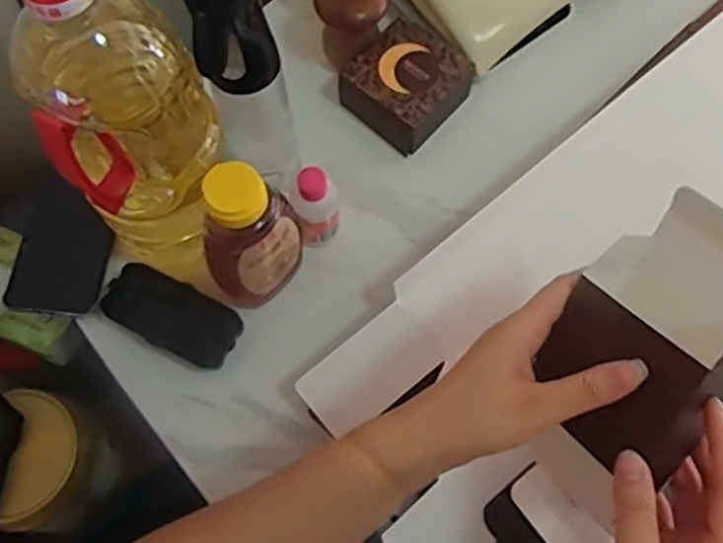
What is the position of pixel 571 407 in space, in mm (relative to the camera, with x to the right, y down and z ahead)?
(110, 71, 364)

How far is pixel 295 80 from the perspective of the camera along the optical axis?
0.64m

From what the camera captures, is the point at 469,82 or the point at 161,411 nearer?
the point at 161,411

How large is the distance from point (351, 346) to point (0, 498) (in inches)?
14.26

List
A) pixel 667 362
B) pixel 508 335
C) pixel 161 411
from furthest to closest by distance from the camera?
pixel 161 411 → pixel 508 335 → pixel 667 362

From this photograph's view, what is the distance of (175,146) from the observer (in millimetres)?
474

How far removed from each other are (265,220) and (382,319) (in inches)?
4.71

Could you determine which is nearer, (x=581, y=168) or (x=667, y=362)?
(x=667, y=362)

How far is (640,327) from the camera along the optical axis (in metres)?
0.36

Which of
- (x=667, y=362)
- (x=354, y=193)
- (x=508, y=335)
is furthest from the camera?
(x=354, y=193)

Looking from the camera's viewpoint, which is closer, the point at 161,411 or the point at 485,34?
the point at 161,411

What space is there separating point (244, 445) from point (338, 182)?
0.24 m

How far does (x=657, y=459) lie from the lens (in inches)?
14.38

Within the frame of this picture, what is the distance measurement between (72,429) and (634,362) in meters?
0.52

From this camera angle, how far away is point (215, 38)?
425 millimetres

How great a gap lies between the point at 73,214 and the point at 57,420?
19.7 cm

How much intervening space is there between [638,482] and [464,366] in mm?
107

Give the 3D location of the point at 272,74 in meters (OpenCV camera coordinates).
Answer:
(-0.061, -0.135, 0.479)

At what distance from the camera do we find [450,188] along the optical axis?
62.6 centimetres

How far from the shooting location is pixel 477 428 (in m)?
0.38

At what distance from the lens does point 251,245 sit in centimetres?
48.2

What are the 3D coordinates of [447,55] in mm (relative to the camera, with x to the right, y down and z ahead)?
(75, -187, 606)

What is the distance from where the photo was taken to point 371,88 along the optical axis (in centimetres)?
60.0
